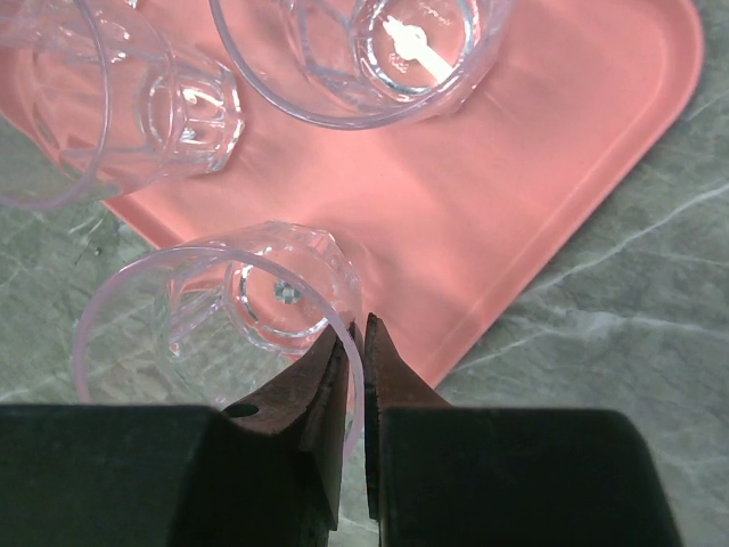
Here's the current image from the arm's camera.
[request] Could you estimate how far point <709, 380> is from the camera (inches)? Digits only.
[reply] 7.6
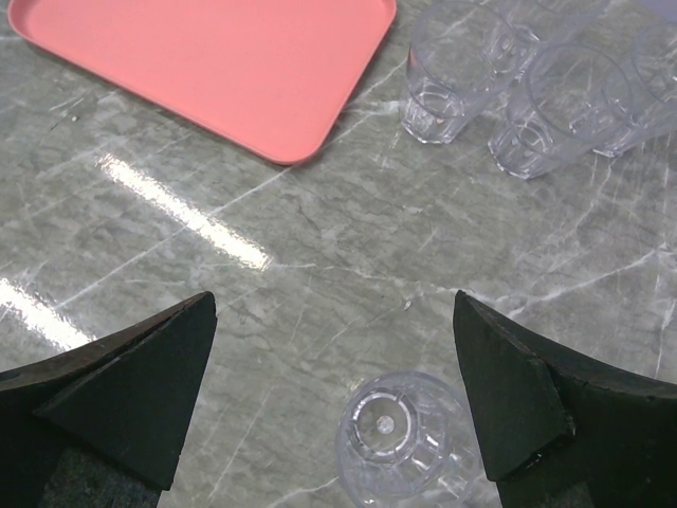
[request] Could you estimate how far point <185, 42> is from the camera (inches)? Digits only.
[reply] 15.1
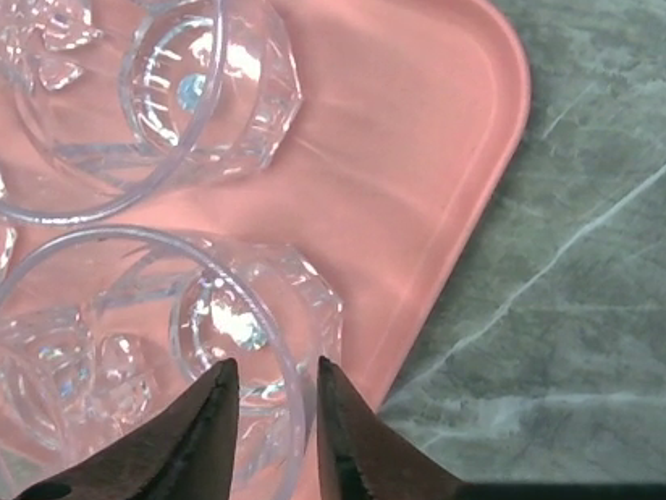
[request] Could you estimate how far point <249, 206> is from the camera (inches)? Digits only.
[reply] 8.7
